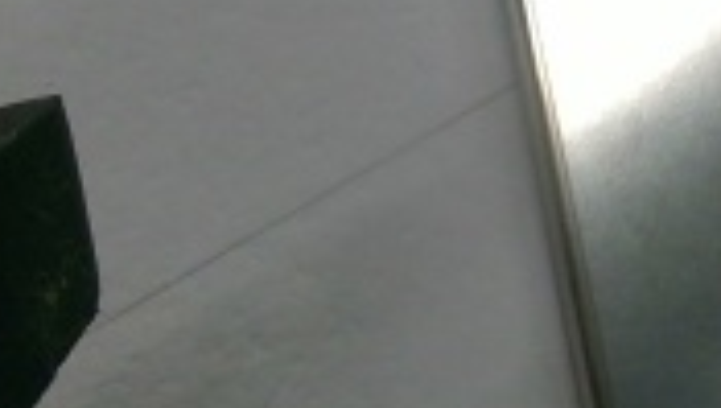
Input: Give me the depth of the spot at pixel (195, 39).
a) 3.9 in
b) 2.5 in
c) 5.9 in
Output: c
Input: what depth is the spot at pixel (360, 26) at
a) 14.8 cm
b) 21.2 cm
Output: a
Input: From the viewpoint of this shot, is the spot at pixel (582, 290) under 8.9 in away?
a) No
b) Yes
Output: b
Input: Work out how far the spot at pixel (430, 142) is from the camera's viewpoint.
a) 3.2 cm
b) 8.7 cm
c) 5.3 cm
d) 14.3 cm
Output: d
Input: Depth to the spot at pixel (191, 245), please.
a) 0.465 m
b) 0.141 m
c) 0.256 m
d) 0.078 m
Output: b
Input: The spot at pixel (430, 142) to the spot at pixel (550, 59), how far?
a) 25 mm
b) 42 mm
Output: a
